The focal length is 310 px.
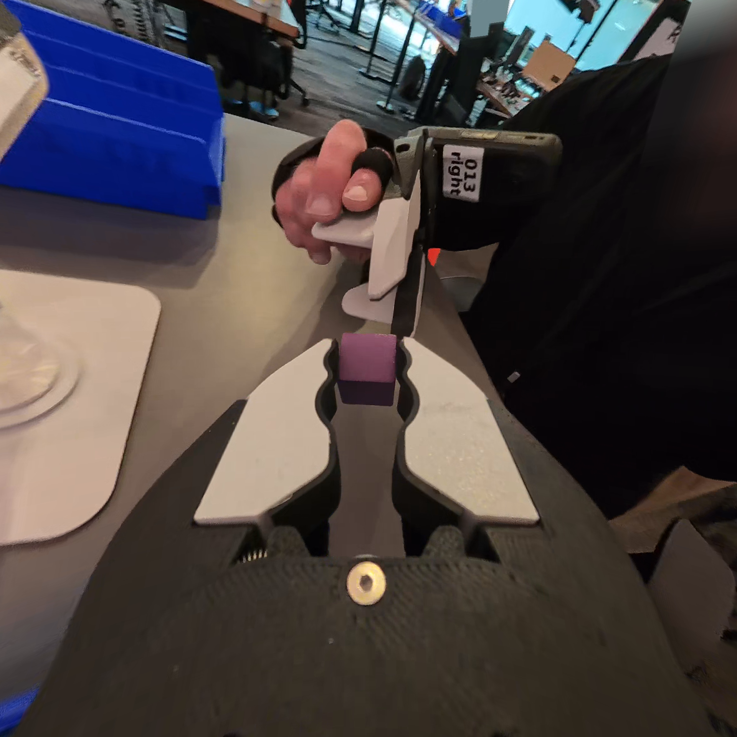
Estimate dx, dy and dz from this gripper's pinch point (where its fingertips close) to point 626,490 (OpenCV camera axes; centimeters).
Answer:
(35.2, 17.7, 27.9)

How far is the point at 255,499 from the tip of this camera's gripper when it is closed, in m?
0.089

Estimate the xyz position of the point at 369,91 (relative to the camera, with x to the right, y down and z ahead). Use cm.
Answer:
(1.2, -339.7, 379.7)

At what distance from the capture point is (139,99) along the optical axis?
1.414 feet

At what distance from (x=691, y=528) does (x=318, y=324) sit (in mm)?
632

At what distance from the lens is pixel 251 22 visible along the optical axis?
1.254 metres

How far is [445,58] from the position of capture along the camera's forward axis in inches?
129.06

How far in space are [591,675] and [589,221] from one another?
420 millimetres

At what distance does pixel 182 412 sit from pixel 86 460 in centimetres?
6.8

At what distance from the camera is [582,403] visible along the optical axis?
1.202 feet

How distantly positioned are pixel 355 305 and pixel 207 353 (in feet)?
0.552

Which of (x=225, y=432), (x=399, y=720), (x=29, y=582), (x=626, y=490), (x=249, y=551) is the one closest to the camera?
(x=399, y=720)

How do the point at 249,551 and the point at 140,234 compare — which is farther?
the point at 140,234

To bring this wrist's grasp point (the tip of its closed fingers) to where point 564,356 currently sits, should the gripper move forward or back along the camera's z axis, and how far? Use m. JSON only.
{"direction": "forward", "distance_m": 0.227}

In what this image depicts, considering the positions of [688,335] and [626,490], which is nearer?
[688,335]

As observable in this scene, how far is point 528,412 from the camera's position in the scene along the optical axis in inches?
16.35

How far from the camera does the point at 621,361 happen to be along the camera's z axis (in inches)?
12.94

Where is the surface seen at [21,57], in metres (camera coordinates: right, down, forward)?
(-0.190, -0.171, 0.169)

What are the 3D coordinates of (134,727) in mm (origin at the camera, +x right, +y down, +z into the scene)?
(-28, 42, 37)

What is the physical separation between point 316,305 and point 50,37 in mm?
453

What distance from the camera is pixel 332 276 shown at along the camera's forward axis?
433 millimetres

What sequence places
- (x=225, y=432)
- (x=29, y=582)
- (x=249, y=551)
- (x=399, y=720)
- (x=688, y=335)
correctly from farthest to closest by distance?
(x=688, y=335)
(x=29, y=582)
(x=225, y=432)
(x=249, y=551)
(x=399, y=720)

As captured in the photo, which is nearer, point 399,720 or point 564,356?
point 399,720

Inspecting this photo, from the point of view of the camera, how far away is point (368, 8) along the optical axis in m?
4.862

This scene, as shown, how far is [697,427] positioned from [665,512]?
1855 millimetres

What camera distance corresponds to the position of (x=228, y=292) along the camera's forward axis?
35.6 cm

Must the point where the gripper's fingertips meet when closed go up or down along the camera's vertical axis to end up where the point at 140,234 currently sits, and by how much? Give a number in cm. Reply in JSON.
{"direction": "up", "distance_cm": 14.4}
